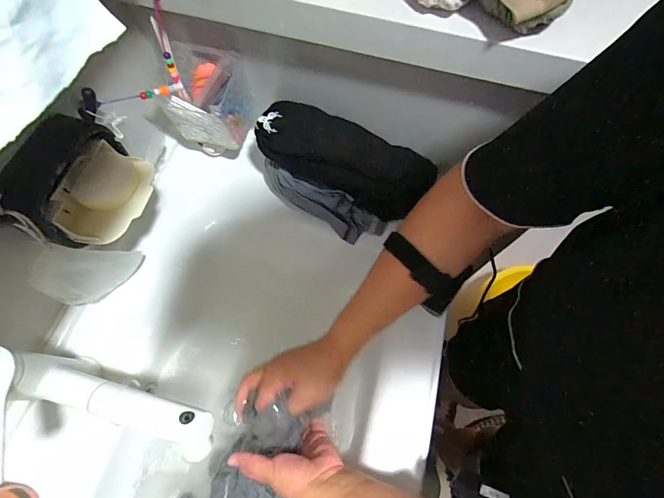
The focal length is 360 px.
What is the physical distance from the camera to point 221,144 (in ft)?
1.72

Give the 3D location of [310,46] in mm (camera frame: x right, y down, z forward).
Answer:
(-25, -229, 401)

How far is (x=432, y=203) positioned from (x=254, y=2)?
27.4cm

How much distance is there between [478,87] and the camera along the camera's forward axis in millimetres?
408

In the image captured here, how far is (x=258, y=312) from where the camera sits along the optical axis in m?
0.58

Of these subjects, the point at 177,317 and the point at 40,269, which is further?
the point at 177,317

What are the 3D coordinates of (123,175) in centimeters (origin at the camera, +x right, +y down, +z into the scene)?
(-23.5, -8.3, 40.6)

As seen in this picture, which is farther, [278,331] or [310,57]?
[278,331]

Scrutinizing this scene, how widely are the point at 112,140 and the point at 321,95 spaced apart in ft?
0.85

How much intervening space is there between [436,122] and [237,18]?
0.882ft

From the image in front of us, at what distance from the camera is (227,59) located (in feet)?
1.54

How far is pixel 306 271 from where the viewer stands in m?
0.57

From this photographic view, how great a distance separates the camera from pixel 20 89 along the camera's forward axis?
14.7 cm

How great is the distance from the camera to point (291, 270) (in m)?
0.57

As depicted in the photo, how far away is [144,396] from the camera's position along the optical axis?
0.32m

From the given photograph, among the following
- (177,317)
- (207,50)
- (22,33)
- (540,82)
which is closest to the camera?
(22,33)

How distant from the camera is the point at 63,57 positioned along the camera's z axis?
0.16 meters

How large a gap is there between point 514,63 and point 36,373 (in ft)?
1.76

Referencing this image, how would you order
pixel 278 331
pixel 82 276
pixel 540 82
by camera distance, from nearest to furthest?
pixel 540 82 → pixel 82 276 → pixel 278 331

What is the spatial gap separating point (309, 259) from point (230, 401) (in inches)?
9.49

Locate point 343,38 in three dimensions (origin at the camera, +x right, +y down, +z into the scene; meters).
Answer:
(0.012, -0.223, 0.376)

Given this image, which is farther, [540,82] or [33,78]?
[540,82]

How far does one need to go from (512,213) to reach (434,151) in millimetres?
163
